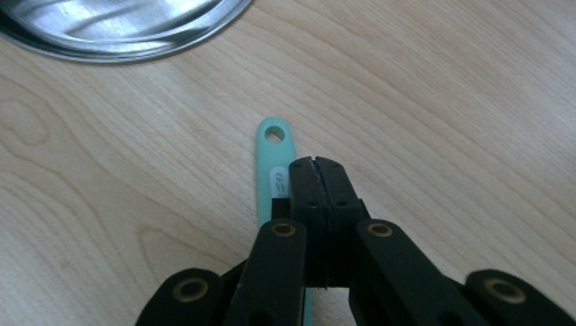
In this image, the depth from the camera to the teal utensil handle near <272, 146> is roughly 12.4 cm.
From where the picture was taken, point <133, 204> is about 11.3 cm away.
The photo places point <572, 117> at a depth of 14.6 cm.
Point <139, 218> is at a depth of 11.2 cm.
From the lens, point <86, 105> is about 12.2 cm away.
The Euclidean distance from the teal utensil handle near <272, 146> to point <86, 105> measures 7.9 cm.
